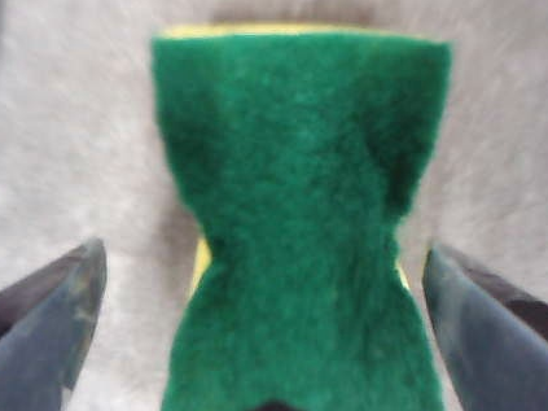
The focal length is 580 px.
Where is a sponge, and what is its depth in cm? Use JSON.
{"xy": [299, 129], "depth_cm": 13.3}
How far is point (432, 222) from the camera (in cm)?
16.7
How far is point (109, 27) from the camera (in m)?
0.173
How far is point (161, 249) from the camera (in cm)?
17.1
